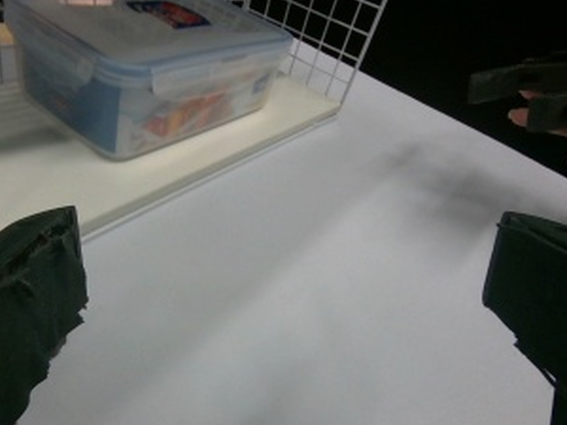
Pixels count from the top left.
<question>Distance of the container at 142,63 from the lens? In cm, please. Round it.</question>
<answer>22 centimetres from the camera.</answer>
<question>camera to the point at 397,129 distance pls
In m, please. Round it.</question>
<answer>The point at 397,129 sits about 0.49 metres away.</answer>
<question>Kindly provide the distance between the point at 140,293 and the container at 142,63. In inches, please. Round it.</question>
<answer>roughly 5 inches</answer>
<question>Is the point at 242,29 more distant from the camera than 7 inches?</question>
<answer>yes</answer>
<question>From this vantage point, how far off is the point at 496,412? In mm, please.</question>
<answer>About 222 millimetres from the camera.</answer>
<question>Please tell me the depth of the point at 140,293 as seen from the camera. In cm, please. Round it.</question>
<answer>About 20 centimetres from the camera.</answer>
